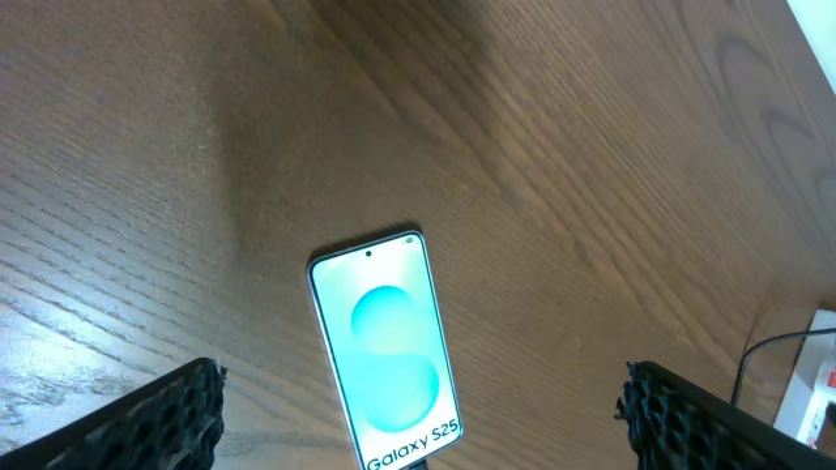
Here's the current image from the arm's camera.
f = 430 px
Question: What's the sideways correction so the jaws line up with the phone near (372, 291) (inches)? Format: JSON Use signs: + is left.
Answer: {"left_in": 1.1}

Question: How far should the end effector advance along its axis to be level with the phone near (372, 291) (inches)? Format: JSON
Answer: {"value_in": 5.2}

